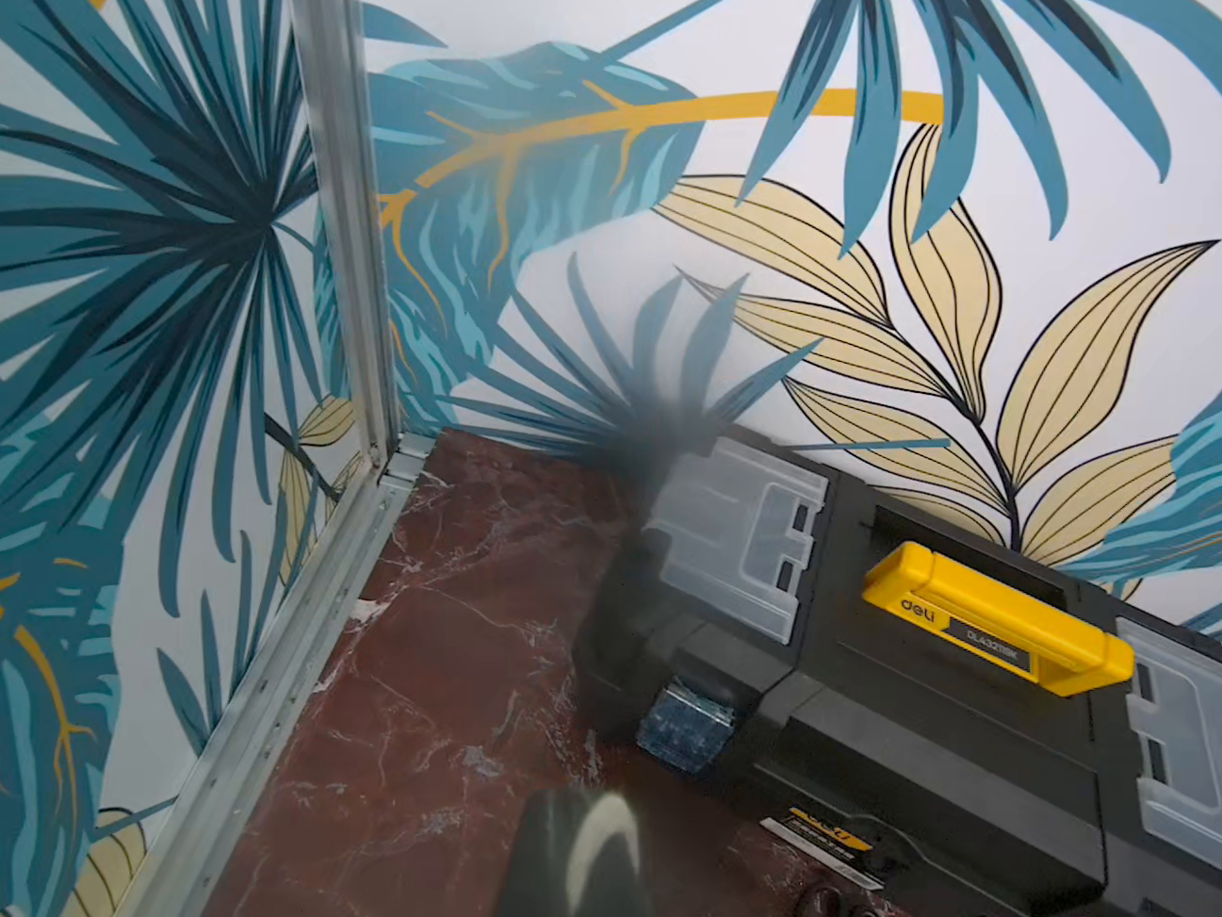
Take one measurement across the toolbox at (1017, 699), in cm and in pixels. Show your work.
Actual span ≈ 23.2 cm
Endpoints: (913, 913), (1076, 580)
Apparent span = √((1076 − 913)² + (913 − 580)²) = 371 px
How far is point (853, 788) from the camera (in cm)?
36.9
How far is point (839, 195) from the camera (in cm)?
43.3
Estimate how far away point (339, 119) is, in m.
0.44
